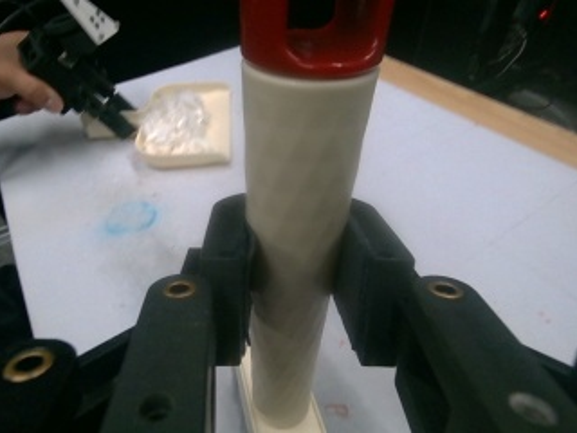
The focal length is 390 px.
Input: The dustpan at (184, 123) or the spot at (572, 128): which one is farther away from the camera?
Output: the spot at (572, 128)
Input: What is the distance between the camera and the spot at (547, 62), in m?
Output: 1.816m
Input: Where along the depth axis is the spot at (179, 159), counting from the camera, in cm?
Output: 41.4cm
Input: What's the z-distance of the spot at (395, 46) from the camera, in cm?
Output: 155.6cm
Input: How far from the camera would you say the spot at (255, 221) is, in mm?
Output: 86mm
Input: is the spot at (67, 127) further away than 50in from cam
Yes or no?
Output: no
